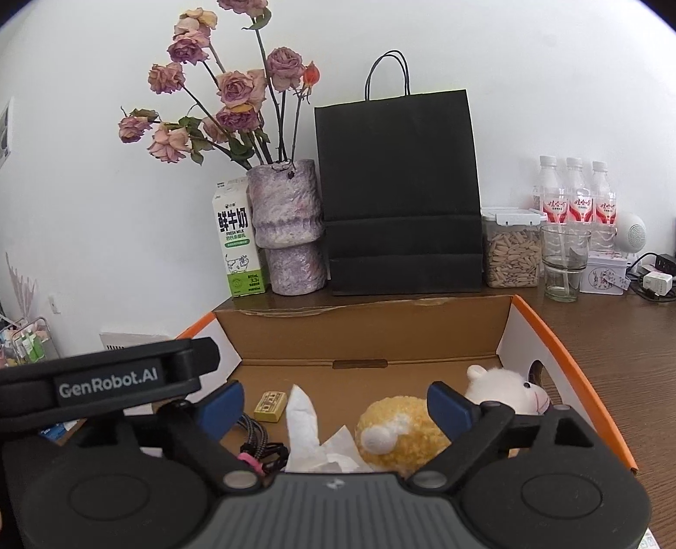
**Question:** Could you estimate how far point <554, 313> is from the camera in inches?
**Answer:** Estimated at 14.9 inches.

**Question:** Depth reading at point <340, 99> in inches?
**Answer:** It's roughly 22.1 inches from the lens.

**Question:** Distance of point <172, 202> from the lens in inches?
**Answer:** Roughly 28.6 inches.

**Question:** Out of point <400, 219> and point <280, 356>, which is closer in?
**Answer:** I'd say point <280, 356>.

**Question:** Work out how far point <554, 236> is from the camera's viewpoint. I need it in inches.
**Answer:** That's 16.6 inches.

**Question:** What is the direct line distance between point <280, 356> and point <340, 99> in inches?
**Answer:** I get 19.2 inches.

